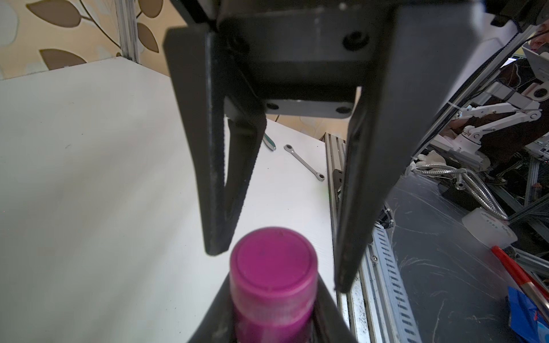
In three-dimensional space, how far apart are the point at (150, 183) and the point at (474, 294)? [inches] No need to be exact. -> Roughly 25 inches in a straight line.
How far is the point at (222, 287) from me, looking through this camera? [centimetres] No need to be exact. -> The depth is 8 centimetres.
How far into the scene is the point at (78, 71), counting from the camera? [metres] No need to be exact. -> Around 0.47 metres.
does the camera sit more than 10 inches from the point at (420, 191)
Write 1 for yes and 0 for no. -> 1
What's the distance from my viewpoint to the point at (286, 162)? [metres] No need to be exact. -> About 0.48 metres.
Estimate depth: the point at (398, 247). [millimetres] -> Somewhere near 395 millimetres.
